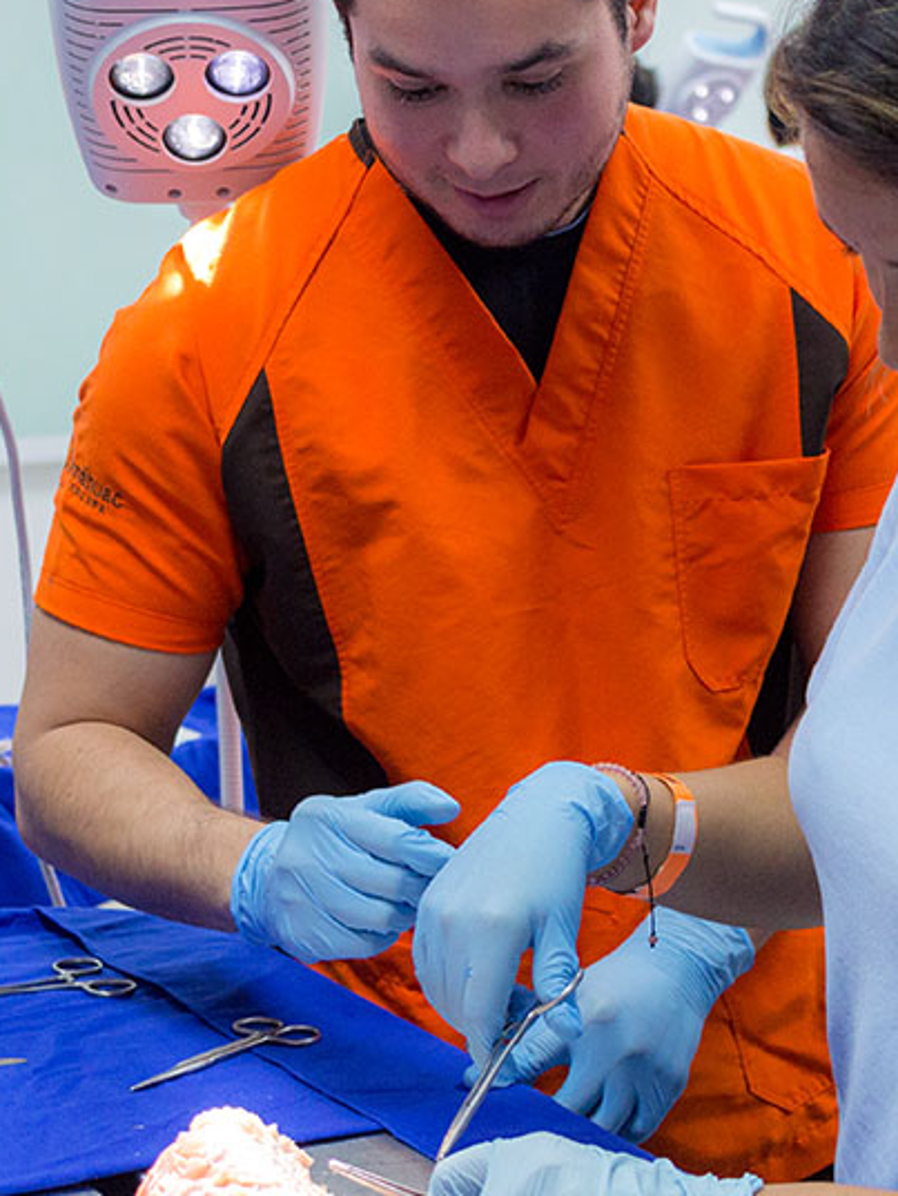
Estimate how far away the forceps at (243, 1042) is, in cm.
162.9
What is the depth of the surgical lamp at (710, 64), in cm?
408.2
